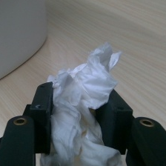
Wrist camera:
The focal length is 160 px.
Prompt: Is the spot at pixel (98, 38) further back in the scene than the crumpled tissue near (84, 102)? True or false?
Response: True

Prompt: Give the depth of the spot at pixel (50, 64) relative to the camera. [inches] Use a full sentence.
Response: In this image, the depth of the spot at pixel (50, 64) is roughly 9.2 in.

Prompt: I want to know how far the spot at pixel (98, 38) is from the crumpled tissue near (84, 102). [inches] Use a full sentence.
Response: The segment joining the spot at pixel (98, 38) and the crumpled tissue near (84, 102) has a length of 7.9 in.

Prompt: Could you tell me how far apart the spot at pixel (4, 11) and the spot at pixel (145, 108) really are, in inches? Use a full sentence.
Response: Measured point to point, the spot at pixel (4, 11) and the spot at pixel (145, 108) are 7.6 in apart.

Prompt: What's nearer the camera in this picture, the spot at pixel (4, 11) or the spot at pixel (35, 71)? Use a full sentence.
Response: Out of the spot at pixel (4, 11) and the spot at pixel (35, 71), closest to the camera is the spot at pixel (4, 11).

